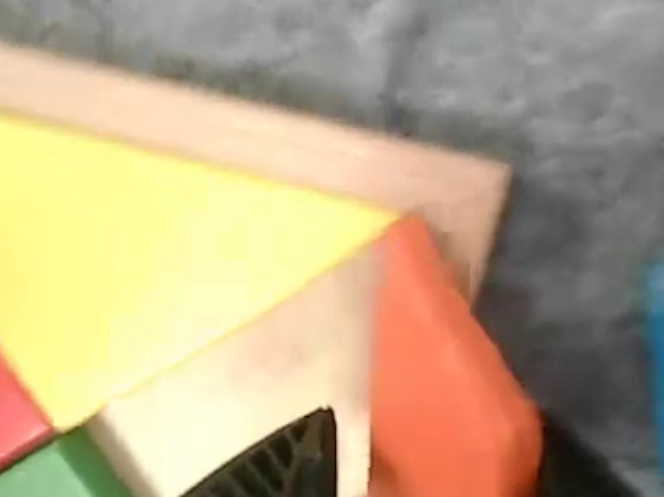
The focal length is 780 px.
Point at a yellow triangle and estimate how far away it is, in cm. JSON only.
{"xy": [103, 258], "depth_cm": 12.5}
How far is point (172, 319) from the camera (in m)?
0.13
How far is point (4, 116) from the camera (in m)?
0.12
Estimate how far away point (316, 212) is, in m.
0.12
